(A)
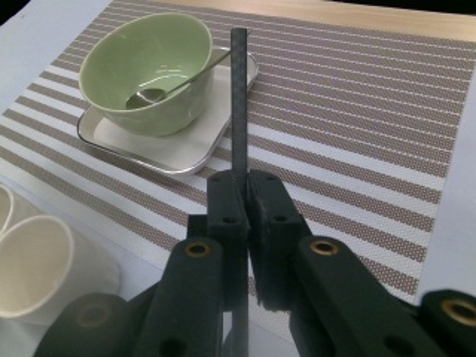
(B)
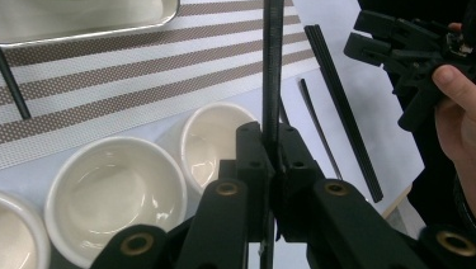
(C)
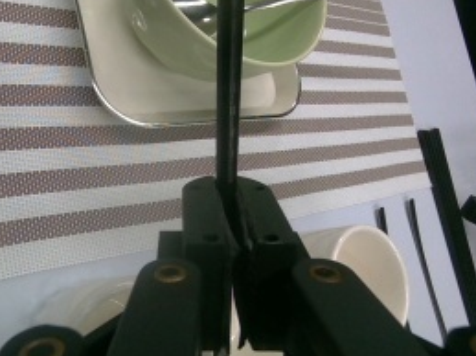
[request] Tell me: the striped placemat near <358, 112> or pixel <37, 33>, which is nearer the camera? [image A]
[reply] striped placemat near <358, 112>
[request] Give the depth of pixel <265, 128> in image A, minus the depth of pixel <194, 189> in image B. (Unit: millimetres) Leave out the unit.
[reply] 144
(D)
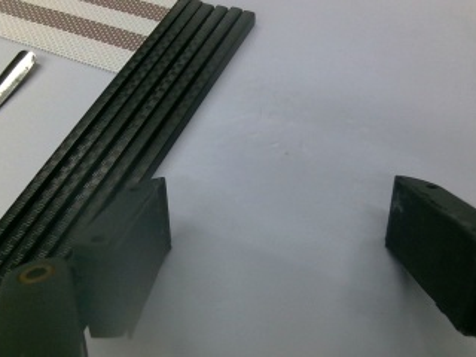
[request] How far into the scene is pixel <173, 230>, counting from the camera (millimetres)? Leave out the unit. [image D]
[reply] 108
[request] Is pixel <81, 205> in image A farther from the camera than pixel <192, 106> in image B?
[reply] Yes
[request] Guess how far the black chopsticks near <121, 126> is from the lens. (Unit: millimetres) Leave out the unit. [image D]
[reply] 123
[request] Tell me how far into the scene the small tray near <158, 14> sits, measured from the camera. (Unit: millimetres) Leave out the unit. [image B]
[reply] 229
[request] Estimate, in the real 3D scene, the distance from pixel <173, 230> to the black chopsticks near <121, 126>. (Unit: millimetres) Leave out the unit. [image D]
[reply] 46
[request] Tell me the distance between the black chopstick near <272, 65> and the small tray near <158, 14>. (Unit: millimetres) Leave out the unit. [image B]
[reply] 179
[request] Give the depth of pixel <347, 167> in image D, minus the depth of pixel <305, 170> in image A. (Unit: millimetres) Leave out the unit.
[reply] -150
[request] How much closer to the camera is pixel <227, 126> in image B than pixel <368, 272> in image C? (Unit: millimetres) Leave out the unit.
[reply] 47
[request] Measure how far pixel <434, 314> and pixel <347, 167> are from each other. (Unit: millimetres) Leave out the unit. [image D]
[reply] 53
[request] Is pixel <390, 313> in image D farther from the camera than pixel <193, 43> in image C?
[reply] No
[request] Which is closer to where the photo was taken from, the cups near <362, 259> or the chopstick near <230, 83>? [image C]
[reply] chopstick
